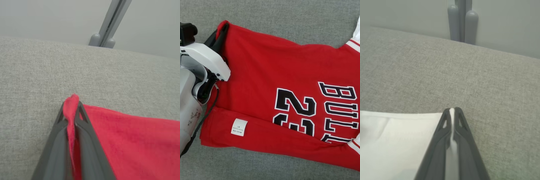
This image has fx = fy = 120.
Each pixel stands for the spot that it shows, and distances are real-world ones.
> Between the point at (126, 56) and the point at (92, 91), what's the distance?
Roughly 13.3 cm
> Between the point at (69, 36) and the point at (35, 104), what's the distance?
Roughly 46.9 cm
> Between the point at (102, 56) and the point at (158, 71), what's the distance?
Roughly 10.4 cm
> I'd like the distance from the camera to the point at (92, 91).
Roughly 14.5 cm
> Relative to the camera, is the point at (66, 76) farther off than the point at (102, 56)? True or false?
False
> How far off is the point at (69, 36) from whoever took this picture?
Roughly 51.4 cm
